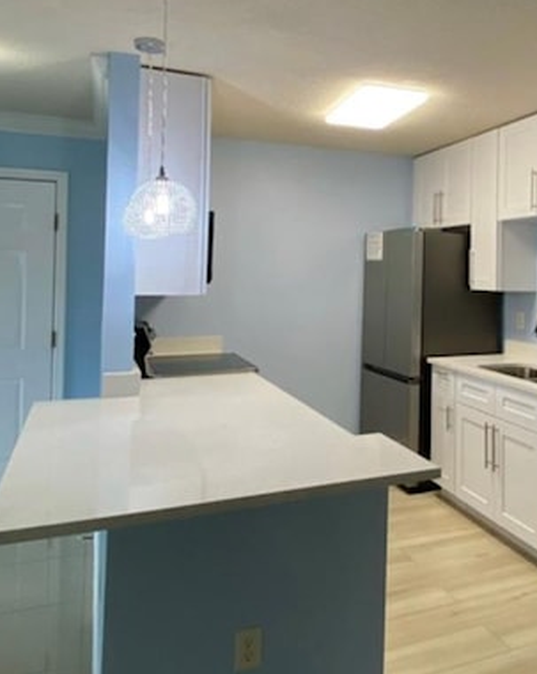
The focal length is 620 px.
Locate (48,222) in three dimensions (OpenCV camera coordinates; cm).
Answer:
(-139, -78, 437)

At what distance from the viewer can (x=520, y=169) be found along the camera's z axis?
3.45 metres

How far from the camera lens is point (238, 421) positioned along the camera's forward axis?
2338 mm

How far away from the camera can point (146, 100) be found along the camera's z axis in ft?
9.71

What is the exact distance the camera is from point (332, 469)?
1.74 meters

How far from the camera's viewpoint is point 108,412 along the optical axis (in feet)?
8.43

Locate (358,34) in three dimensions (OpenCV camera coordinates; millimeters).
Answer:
(361, -1203, 2342)

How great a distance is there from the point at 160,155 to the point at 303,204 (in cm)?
185

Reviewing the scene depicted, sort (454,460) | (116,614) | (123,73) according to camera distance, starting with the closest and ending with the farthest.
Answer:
(116,614)
(123,73)
(454,460)

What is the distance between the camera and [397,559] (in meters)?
3.29

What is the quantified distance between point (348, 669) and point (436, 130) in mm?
3098

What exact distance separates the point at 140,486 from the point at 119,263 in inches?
54.0

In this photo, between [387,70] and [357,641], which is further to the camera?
[387,70]

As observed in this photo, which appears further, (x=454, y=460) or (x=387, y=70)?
(x=454, y=460)

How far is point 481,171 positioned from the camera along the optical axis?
12.6ft

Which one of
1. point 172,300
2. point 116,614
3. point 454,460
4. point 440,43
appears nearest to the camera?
point 116,614

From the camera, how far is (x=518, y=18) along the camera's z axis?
2.06 meters

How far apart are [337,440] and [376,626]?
61cm

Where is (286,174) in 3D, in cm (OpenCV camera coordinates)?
(16, -123, 460)

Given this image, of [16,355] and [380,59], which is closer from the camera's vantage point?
[380,59]

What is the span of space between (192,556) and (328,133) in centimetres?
304

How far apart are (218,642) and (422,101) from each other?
2.66 meters

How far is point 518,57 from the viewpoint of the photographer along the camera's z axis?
2.45m
